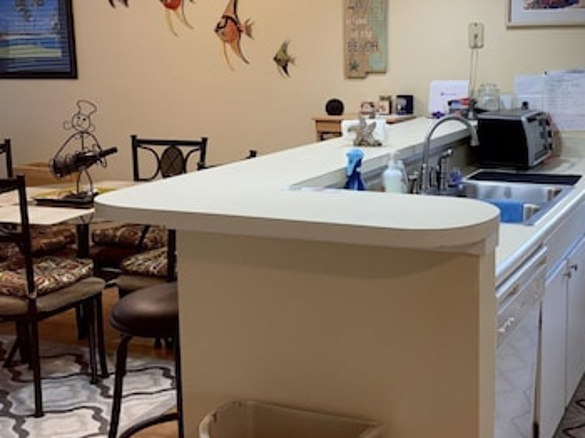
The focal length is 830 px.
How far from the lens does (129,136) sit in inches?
204

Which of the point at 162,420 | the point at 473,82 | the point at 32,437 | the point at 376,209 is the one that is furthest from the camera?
the point at 473,82

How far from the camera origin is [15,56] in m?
5.46

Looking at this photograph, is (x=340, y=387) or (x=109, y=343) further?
(x=109, y=343)

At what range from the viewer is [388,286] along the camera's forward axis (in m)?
1.87

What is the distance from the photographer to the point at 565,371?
293cm

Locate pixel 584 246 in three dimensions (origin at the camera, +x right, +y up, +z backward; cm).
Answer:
(113, -11, -314)

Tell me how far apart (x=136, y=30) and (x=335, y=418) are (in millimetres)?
3606

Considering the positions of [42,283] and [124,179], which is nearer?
[42,283]

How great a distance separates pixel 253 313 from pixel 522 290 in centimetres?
73

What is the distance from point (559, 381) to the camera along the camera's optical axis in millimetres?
2819

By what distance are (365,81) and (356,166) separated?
1.92 meters

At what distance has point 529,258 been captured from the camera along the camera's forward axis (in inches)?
91.0

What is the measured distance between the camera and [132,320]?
8.11 ft

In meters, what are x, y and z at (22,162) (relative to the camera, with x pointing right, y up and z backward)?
(-1.73, 0.37, -5.59)

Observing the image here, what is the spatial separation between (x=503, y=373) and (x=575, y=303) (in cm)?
106

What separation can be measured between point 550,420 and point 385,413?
1.04 metres

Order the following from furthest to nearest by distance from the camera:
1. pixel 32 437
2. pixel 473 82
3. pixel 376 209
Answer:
pixel 473 82, pixel 32 437, pixel 376 209

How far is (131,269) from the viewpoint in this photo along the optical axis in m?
3.87

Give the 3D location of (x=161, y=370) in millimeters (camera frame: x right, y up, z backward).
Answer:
(-585, -682, -3885)

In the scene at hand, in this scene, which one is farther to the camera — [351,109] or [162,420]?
[351,109]

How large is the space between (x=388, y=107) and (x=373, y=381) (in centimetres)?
260

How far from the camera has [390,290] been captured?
187 centimetres
